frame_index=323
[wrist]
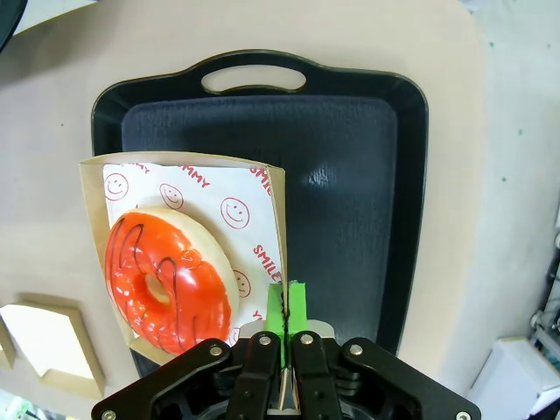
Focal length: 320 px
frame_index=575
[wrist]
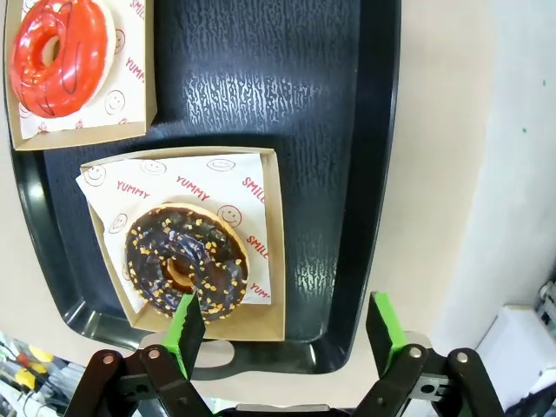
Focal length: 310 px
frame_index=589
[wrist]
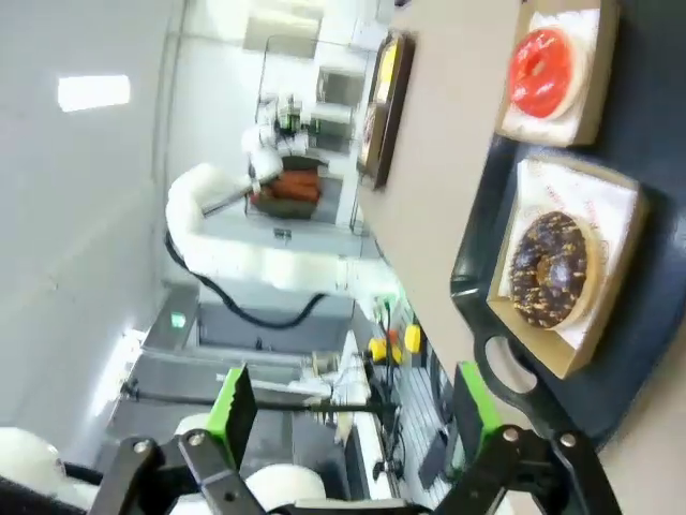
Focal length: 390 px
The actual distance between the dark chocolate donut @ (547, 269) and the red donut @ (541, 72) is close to 17.5 cm.
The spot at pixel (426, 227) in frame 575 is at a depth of 22.5 cm.
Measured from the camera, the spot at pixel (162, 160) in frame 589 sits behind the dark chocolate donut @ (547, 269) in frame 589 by 362.9 cm.
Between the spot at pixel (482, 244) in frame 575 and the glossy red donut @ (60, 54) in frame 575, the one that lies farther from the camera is the spot at pixel (482, 244) in frame 575.
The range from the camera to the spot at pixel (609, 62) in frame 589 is 22.8 cm.
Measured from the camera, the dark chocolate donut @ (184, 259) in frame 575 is 19.4 cm away.
